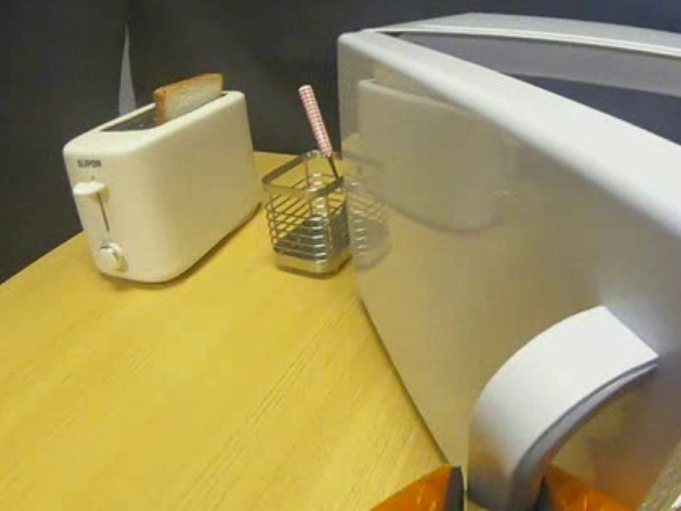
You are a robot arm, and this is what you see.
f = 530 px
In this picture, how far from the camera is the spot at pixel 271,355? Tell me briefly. About 41 centimetres.
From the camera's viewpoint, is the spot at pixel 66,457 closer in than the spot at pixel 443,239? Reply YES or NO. NO
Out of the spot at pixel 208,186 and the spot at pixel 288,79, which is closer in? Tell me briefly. The spot at pixel 208,186.
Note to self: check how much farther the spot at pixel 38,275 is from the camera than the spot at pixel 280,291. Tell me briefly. by 11 centimetres
